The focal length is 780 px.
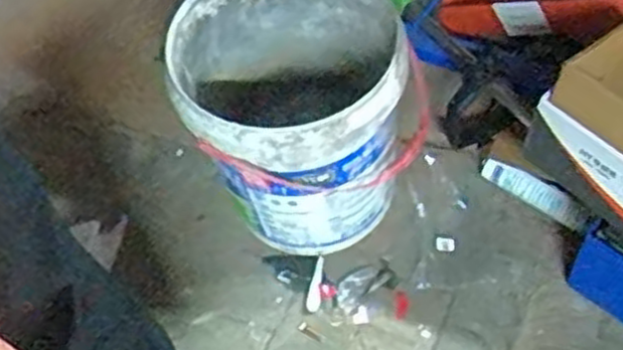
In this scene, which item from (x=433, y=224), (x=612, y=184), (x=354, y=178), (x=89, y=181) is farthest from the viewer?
(x=89, y=181)

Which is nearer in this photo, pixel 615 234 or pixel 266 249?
pixel 615 234

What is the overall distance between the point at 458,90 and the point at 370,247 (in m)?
0.29

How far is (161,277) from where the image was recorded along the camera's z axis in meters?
1.28

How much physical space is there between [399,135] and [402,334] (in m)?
0.33

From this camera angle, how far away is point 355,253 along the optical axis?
123.6cm

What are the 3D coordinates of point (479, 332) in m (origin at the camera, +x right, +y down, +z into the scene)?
(0.251, 0.236, 1.149)

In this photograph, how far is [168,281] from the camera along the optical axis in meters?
1.27

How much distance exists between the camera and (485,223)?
1228mm

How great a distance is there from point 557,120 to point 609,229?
0.558 feet

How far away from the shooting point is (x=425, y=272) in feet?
3.96

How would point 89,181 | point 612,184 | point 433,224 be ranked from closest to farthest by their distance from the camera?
point 612,184, point 433,224, point 89,181

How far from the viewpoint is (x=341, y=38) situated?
1.21 meters

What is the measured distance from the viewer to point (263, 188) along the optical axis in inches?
42.53

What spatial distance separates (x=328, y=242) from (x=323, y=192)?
15.7 cm

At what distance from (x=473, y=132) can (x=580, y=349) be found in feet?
1.24

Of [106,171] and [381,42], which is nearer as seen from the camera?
[381,42]

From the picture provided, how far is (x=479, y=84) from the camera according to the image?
1.20 m

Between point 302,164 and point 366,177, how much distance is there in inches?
5.49

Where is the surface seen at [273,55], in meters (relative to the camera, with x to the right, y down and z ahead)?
(-0.061, -0.194, 1.273)

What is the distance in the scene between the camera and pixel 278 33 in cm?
123.0

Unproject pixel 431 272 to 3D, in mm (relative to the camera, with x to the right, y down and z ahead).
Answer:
(187, 152, 1205)
